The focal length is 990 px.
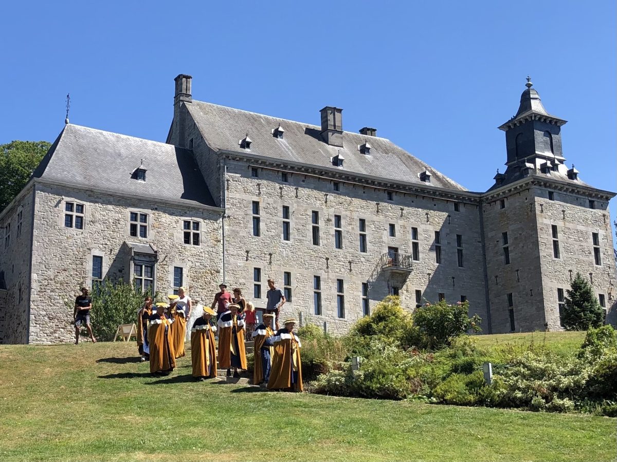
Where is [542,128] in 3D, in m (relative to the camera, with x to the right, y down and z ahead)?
(12.36, -5.42, 52.16)

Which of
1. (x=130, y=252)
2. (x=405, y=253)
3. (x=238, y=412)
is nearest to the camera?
(x=238, y=412)

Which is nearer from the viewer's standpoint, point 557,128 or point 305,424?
point 305,424

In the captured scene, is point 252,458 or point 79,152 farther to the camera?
point 79,152

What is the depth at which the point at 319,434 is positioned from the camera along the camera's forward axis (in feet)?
52.6

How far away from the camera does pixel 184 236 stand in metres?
42.4

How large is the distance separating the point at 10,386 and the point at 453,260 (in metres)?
31.4

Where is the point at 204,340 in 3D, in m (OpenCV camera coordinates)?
(-2.34, 2.45, 22.12)

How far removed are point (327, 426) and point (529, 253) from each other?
108 ft

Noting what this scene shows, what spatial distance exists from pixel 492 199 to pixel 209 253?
16.2m

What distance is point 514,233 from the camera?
49.0m

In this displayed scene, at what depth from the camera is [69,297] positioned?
38.8 m

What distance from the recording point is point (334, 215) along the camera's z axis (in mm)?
46594

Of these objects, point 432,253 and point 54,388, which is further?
point 432,253

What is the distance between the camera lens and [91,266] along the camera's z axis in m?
39.8

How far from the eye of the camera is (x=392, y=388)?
20734 mm

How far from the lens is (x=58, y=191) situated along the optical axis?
39.8 meters

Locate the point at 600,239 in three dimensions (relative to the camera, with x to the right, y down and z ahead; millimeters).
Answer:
(14921, 459, 50344)

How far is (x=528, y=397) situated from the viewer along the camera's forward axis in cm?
1928

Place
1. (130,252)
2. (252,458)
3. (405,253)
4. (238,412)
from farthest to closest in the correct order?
(405,253) > (130,252) > (238,412) > (252,458)

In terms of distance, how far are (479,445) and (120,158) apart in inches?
1237

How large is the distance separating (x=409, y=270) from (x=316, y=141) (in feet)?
26.9

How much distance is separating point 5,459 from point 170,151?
32.6 metres
